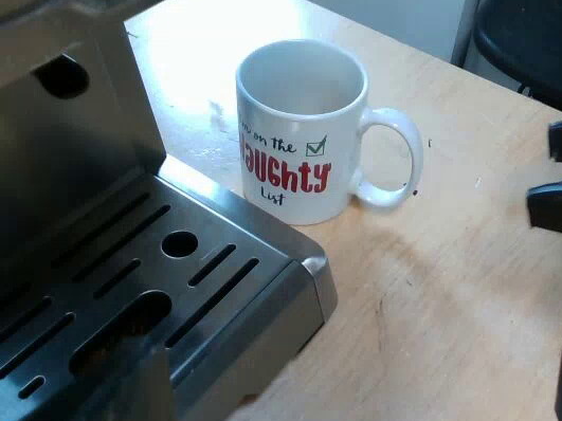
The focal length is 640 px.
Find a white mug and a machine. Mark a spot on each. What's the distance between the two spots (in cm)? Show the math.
White mug: pixel (302, 131), depth ≈ 36.9 cm
Machine: pixel (64, 174), depth ≈ 32.8 cm
Offset across the image ≈ 12.1 cm
Depth offset = 36.9 - 32.8 = 4.1 cm
Distance = sqrt(offset across the image^2 + depth offset^2) = sqrt(12.1^2 + 4.1^2) = 12.8 cm
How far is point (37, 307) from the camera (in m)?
0.31
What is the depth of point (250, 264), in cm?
33.9
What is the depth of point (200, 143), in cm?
48.2
